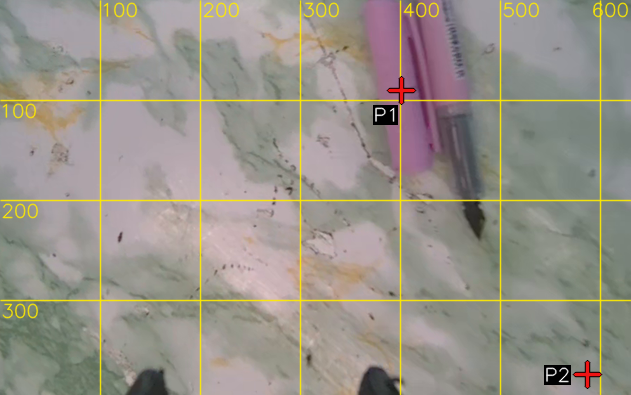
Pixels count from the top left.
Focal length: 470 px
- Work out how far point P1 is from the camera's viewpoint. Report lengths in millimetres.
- 160 mm.
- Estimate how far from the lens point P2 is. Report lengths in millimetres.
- 179 mm.
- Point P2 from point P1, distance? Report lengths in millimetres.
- 108 mm.
